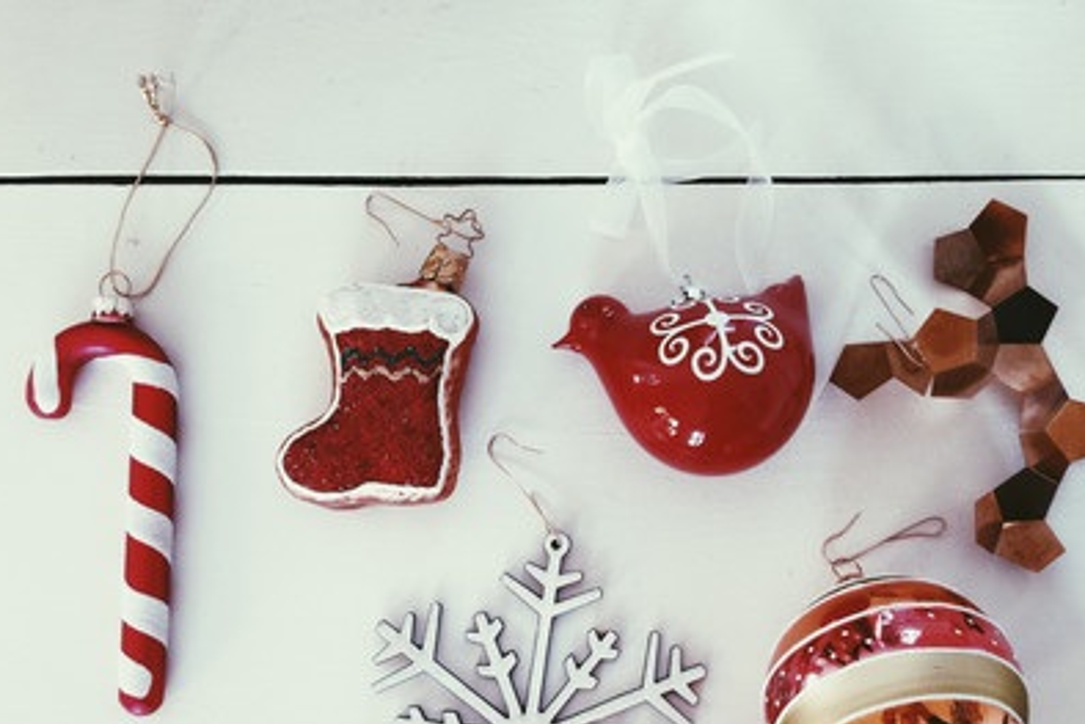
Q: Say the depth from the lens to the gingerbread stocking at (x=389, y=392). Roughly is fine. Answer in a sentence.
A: In this image, the depth of the gingerbread stocking at (x=389, y=392) is roughly 45 cm.
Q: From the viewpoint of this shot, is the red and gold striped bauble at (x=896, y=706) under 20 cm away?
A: no
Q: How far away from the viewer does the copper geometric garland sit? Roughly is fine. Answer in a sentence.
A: Seen from the camera, the copper geometric garland lies at a depth of 47 cm.
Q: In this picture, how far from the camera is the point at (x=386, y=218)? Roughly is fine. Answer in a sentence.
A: The point at (x=386, y=218) lies at roughly 48 cm from the camera.
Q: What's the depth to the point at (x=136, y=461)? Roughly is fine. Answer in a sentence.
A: The range from the camera to the point at (x=136, y=461) is 46 cm.
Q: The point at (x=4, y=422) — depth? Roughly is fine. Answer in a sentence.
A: The camera sees the point at (x=4, y=422) at a depth of 48 cm.
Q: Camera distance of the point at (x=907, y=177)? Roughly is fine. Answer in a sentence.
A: The photo places the point at (x=907, y=177) at a depth of 49 cm.
